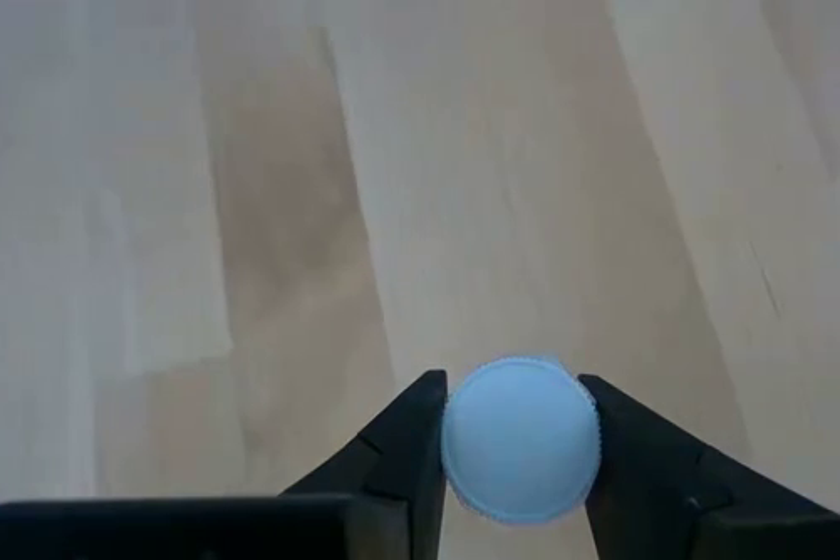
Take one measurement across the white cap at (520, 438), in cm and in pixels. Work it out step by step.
Real size ≈ 2.6 cm
Endpoints: (520, 357), (520, 523)
Size in pixels = 523 - 357 = 166 px
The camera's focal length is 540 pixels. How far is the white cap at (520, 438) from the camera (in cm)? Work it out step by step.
Depth = focal length * real size / size in pixels = 540 * 2.6 / 166 = 8.5 cm
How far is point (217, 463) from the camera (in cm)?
15.9
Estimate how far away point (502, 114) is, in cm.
17.3
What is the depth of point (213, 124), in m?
0.183
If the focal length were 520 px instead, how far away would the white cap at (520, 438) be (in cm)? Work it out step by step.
Depth = focal length * real size / size in pixels = 520 * 2.6 / 166 = 8.1 cm
